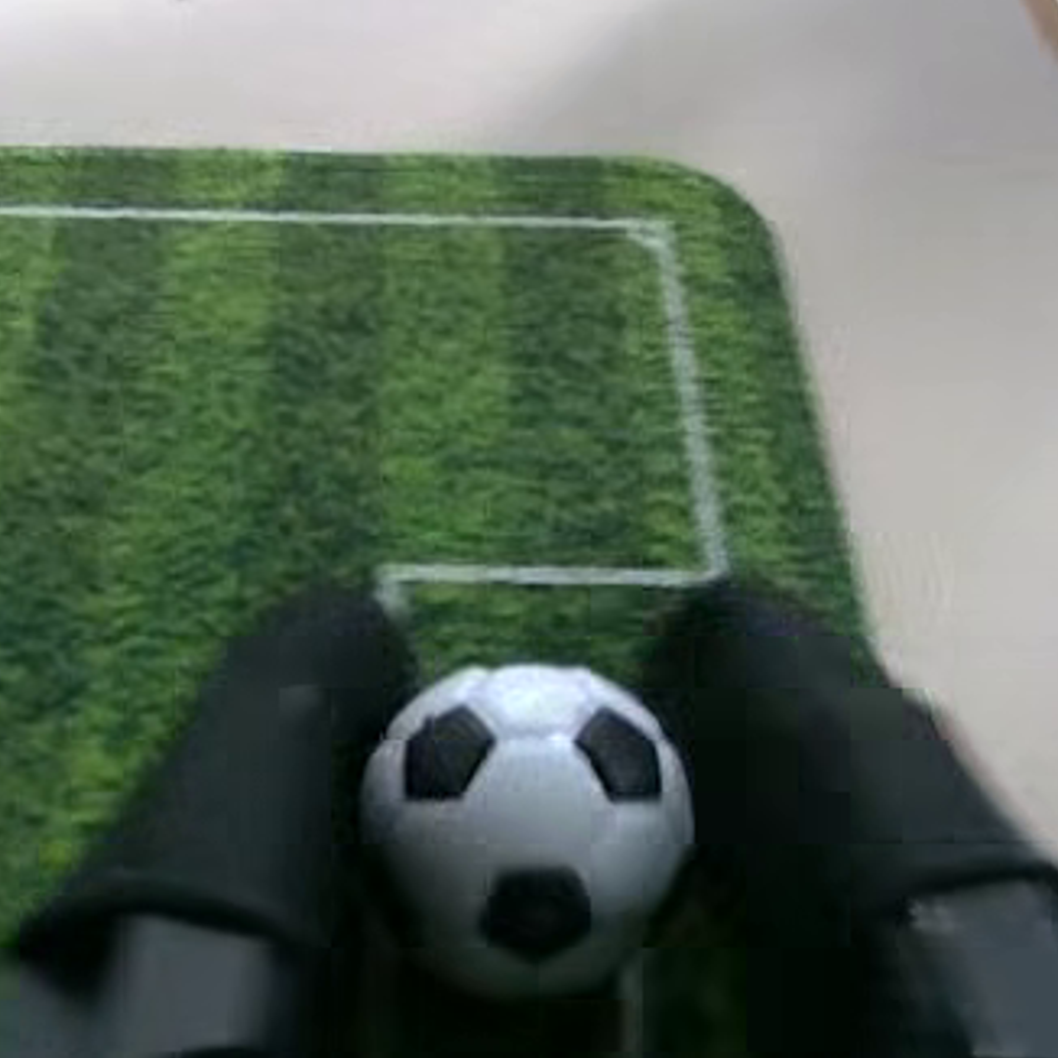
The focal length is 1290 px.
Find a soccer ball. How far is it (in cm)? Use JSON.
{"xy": [524, 793], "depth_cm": 7.9}
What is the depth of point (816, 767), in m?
0.072
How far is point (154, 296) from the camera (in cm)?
13.2
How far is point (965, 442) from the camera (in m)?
0.133
